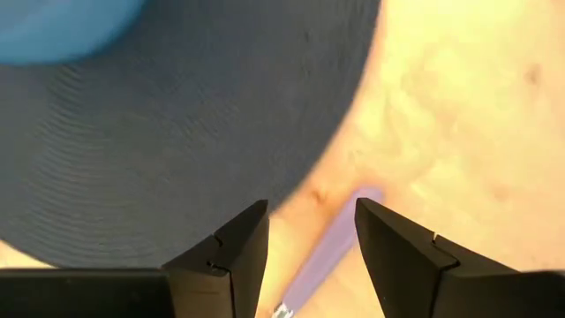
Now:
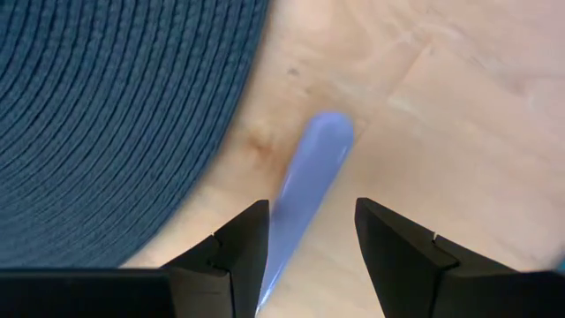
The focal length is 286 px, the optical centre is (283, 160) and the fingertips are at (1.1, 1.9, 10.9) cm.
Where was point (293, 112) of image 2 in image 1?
[345, 180]
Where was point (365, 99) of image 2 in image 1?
[393, 183]
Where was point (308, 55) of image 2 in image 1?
[362, 147]
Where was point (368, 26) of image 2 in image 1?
[402, 138]
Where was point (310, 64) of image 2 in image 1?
[362, 153]
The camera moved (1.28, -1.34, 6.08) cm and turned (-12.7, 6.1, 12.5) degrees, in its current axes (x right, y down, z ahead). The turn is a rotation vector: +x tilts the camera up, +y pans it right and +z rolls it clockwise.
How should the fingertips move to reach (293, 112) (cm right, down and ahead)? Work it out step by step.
Same point in image 1: (345, 180)
Lens distortion: small
Corrected for the turn = (345, 180) rotated by (12.7, -6.1, -12.5) degrees = (310, 106)
Disparity in x = 310 - 293 = 17 px
Pixels from centre = 310 - 283 = 27 px
Depth = (focal length * move right - pixels from centre * move ahead) / disparity = (286 * 1.28 - 27 * 6.08) / 17 = (366.08 - 164.16) / 17 = 201.92 / 17 = 11.9 cm
Right of the camera = (x - centre x) * depth / focal length = (293 - 283) * 11.9 / 286 = 0.4 cm
Down from the camera = (y - centre y) * depth / focal length = (112 - 160) * 11.9 / 286 = -2.0 cm
From the fingertips = (right, down, depth) - fingertips = (0.4, -2.0, 11.9) - (1.1, 1.9, 10.9) = (-0.7, -3.9, 1.0) cm
Would the fingertips close on that exact spot? no
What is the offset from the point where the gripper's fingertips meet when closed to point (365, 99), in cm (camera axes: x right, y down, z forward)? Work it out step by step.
Same point in image 1: (393, 183)
Lens distortion: small
Corrected for the turn = (393, 183) rotated by (12.7, -6.1, -12.5) degrees = (356, 99)
Disparity in x = 356 - 365 = -9 px, too small to triangulate
Depth ≈ 10.8 cm
Right of the camera = (x - centre x) * depth / focal length = (365 - 283) * 10.8 / 286 = 3.1 cm
Down from the camera = (y - centre y) * depth / focal length = (99 - 160) * 10.8 / 286 = -2.3 cm
From the fingertips = (right, down, depth) - fingertips = (3.1, -2.3, 10.8) - (1.1, 1.9, 10.9) = (2.0, -4.2, -0.1) cm
Would the fingertips close on that exact spot? no
